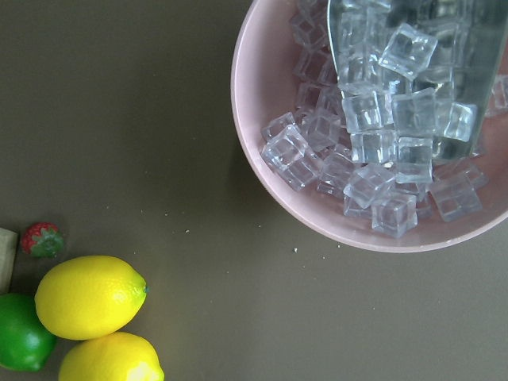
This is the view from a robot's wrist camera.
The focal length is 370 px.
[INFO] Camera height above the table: 32.3 cm.
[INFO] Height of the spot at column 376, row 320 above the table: 0.0 cm.
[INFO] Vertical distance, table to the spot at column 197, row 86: 0.0 cm.
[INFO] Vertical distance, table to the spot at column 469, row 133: 8.9 cm.
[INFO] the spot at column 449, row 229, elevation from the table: 8.5 cm.
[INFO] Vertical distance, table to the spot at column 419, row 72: 9.0 cm.
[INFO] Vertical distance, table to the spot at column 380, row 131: 8.7 cm.
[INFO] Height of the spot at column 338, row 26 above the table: 8.9 cm.
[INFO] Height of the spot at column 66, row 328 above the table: 6.1 cm.
